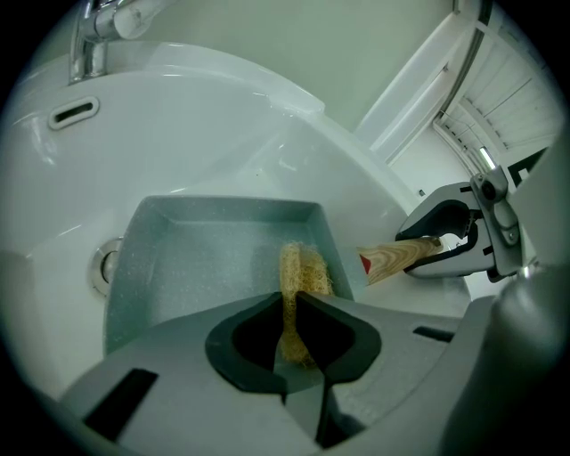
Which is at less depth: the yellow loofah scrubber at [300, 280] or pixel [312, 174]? yellow loofah scrubber at [300, 280]
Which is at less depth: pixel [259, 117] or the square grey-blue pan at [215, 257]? square grey-blue pan at [215, 257]
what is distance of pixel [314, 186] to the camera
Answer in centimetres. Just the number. 21.3
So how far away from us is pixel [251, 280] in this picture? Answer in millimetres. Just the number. 123
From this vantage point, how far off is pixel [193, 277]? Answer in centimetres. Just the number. 10.7
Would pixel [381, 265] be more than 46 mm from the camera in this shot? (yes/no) Yes
